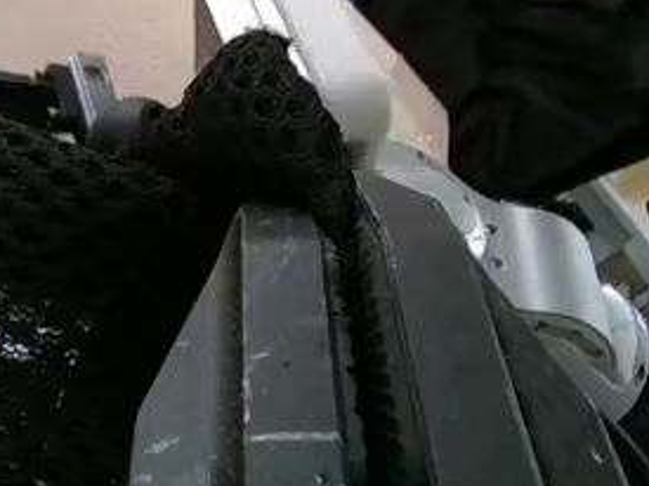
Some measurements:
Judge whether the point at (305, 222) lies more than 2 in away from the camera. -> Yep.
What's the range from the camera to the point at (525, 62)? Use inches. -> About 34.9 in.
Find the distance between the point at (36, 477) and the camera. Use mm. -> About 92 mm.
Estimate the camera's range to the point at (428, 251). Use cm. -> About 7.8 cm.
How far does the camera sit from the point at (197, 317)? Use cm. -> About 7.0 cm.
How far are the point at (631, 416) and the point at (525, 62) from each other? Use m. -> About 0.645 m.
